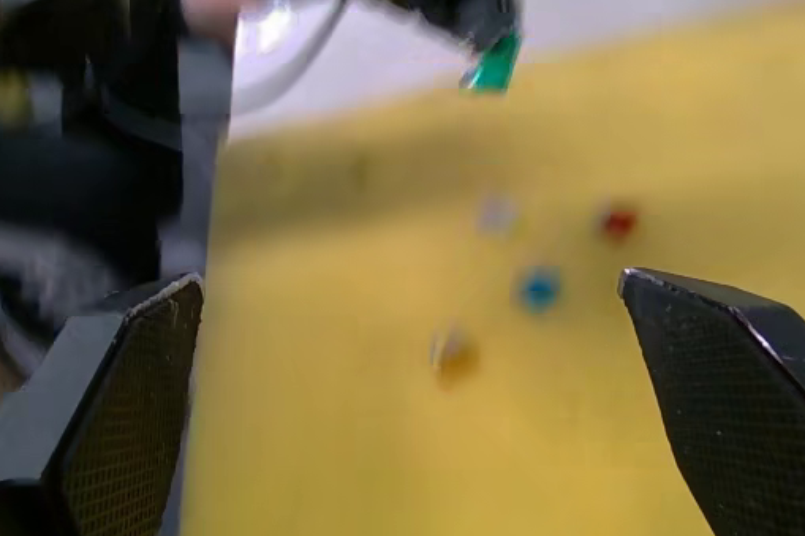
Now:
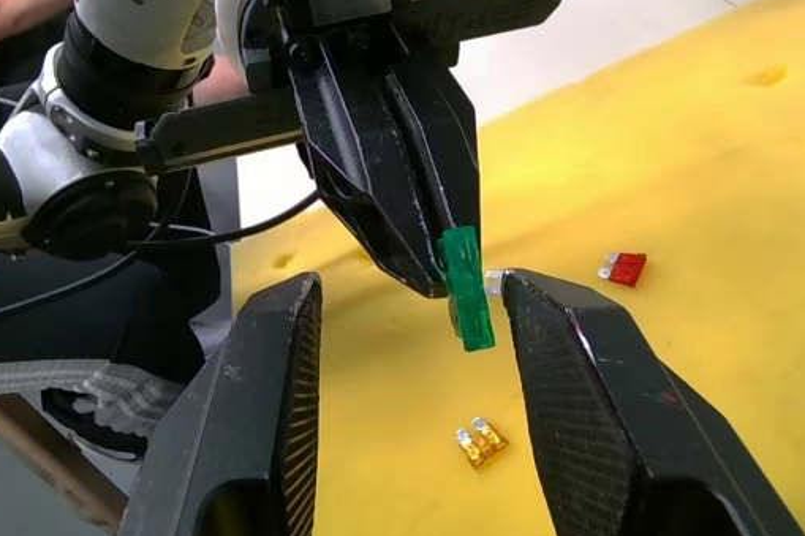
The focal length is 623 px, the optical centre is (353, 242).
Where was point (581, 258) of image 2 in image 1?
[574, 208]
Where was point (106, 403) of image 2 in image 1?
[55, 294]
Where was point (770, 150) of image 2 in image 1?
[772, 141]
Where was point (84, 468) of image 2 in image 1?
[13, 361]
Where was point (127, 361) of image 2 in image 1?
[81, 252]
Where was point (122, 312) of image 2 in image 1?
[85, 201]
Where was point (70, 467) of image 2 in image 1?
out of view
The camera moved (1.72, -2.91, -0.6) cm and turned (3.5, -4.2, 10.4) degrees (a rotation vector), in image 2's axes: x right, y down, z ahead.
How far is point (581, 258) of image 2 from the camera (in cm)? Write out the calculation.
Match in image 1: (574, 208)
Lens distortion: small
Without the rotation = (574, 208) rotated by (-3.5, 4.2, -10.4) degrees = (619, 201)
Disparity in y = 201 - 258 = -57 px
Pixels from centre = 201 - 242 = -41 px
Depth = (focal length * move down - pixels from centre * move ahead) / disparity = (623 * (-2.91) - (-41) * (-0.6)) / (-57) = (-1812.93 - 24.6) / (-57) = -1837.53 / (-57) = 32.2 cm
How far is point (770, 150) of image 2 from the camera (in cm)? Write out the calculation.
Match in image 1: (772, 141)
Lens distortion: too large to triangulate
Estimated depth: about 32.3 cm
